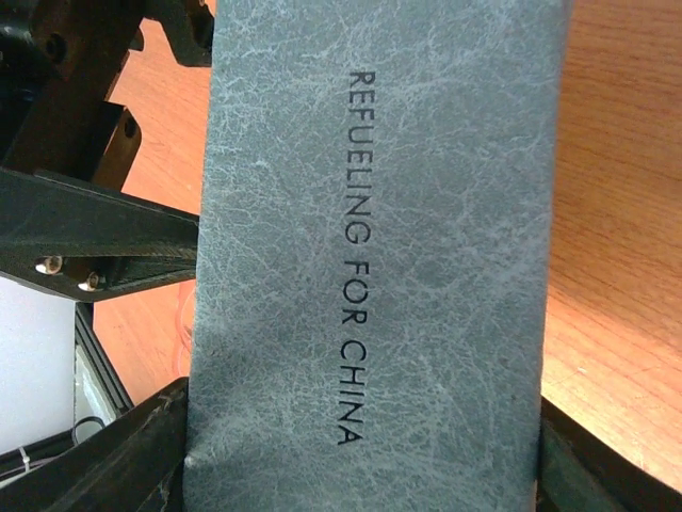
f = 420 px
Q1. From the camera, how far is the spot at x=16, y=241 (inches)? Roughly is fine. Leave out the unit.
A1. 4

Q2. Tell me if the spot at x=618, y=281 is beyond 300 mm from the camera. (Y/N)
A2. N

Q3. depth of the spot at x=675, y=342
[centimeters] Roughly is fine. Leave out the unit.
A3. 13

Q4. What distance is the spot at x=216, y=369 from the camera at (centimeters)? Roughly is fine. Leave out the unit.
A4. 8

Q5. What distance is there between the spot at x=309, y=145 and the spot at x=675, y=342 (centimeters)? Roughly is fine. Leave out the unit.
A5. 13

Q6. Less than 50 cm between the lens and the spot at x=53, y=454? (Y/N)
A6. N

